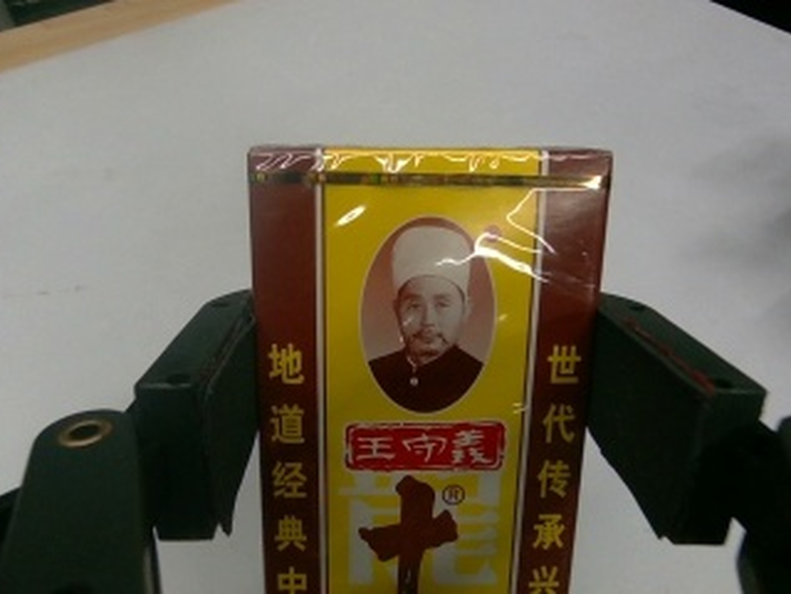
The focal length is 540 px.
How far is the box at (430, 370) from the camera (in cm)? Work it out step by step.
Real size ~ 5.2 cm
Opposite edges: (258, 370), (587, 370)
Apparent size = 587 - 258 = 329 px
Depth = focal length * real size / apparent size = 540 * 5.2 / 329 = 8.5 cm
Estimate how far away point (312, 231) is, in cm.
8.1
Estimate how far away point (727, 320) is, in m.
0.22
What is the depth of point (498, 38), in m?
0.35
